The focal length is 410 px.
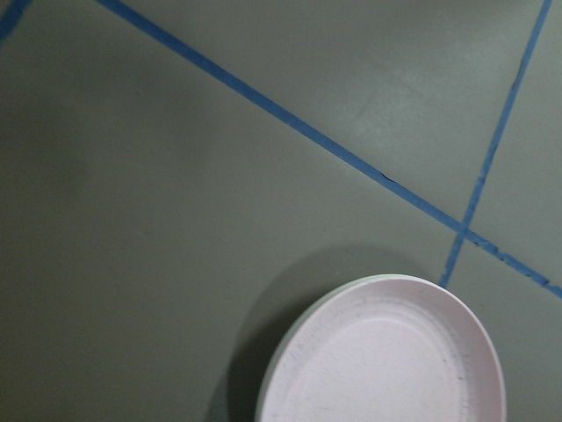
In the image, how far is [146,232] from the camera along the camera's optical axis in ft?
0.99

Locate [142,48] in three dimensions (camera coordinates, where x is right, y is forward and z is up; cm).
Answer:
(-10.3, 30.4, 12.3)

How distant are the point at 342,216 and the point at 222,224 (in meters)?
0.11

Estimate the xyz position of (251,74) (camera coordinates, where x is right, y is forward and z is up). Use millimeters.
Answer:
(-24, 333, 113)

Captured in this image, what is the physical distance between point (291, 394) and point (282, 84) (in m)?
0.25

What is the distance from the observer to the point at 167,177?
30.7 cm

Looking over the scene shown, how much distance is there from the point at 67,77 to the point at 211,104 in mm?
102

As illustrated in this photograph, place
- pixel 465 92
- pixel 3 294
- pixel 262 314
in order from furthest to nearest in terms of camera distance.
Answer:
pixel 465 92, pixel 262 314, pixel 3 294

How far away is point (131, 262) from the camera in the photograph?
29.7 cm

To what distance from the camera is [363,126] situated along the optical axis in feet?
1.21

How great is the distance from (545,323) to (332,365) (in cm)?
26.7

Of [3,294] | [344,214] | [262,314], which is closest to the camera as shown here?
[3,294]

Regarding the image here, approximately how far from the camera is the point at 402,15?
15.17 inches

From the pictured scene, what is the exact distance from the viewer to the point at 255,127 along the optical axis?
1.091 feet

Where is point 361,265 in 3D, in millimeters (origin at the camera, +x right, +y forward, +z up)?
(71, 361, -46)

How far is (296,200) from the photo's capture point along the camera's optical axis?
0.34m

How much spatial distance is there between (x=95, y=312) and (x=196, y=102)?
0.562ft

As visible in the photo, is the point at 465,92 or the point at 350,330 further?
the point at 465,92

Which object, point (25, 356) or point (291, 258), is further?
point (291, 258)

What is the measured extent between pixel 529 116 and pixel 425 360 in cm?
28.4

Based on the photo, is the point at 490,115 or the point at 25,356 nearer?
the point at 25,356

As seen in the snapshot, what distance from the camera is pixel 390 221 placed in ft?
1.23

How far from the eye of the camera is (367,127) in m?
0.37
